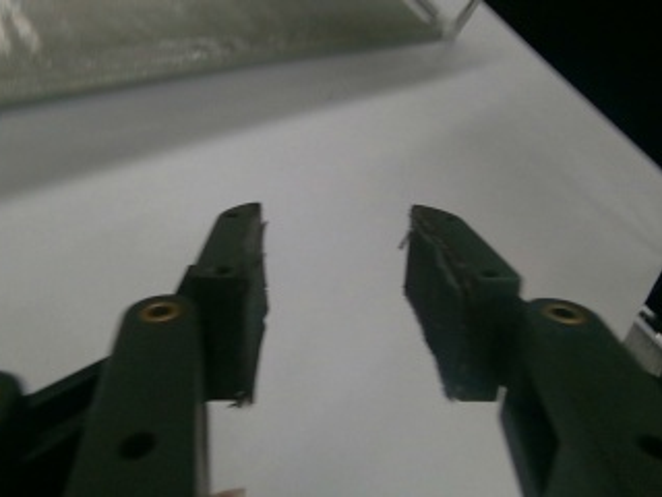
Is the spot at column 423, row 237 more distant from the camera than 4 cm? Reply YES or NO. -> YES.
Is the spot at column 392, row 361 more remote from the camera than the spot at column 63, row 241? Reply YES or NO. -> YES.
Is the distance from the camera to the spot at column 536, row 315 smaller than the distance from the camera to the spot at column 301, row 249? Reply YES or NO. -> YES.
